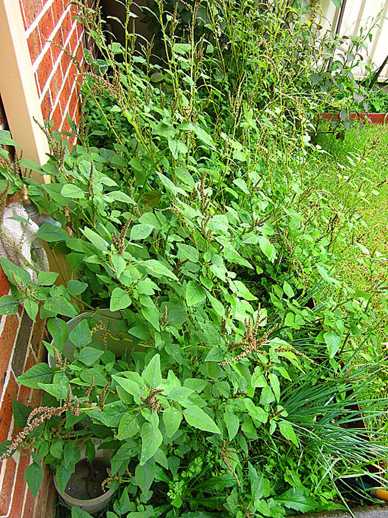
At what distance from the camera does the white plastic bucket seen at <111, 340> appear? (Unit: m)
1.85
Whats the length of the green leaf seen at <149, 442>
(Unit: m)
0.09
